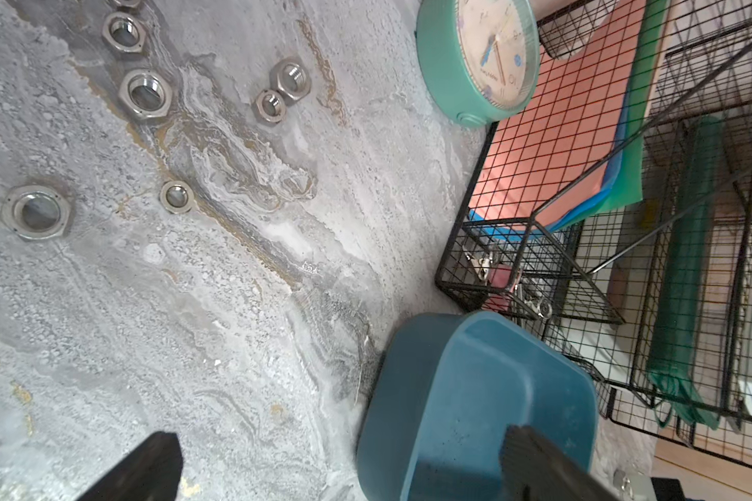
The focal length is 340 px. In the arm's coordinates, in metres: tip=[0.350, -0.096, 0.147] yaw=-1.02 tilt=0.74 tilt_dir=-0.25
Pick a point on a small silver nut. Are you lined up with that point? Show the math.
Small silver nut: at (144, 89)
Where the gripper would land if lowered vertically: (221, 339)
Gap right in the image ≈ -0.042 m
Gap up in the image ≈ 0.131 m
Image right, in the arm's axes = (cos(yaw), sin(yaw)) = (cos(-1.02), sin(-1.02)) = (0.523, -0.852)
Image up, in the arm's axes = (-sin(yaw), cos(yaw)) = (0.852, 0.523)
Move = gap right · image right + gap up · image up = -0.042 · (0.523, -0.852) + 0.131 · (0.852, 0.523) = (0.090, 0.104) m
Goal = tip + move = (0.350, -0.096) + (0.090, 0.104) = (0.440, 0.008) m
Distance to move = √(0.090² + 0.104²) = 0.138 m
Lined up (within 0.02 m)? 0.138 ≥ 0.02, so no
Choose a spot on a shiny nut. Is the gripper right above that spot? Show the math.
Shiny nut: at (124, 31)
Where the gripper would land if lowered vertically: (221, 339)
Gap right in the image ≈ -0.051 m
Gap up in the image ≈ 0.157 m
Image right, in the arm's axes = (cos(yaw), sin(yaw)) = (cos(-1.02), sin(-1.02)) = (0.523, -0.852)
Image up, in the arm's axes = (-sin(yaw), cos(yaw)) = (0.852, 0.523)
Move = gap right · image right + gap up · image up = -0.051 · (0.523, -0.852) + 0.157 · (0.852, 0.523) = (0.107, 0.126) m
Goal = tip + move = (0.350, -0.096) + (0.107, 0.126) = (0.457, 0.030) m
Distance to move = √(0.107² + 0.126²) = 0.165 m
Lined up (within 0.02 m)? 0.165 ≥ 0.02, so no
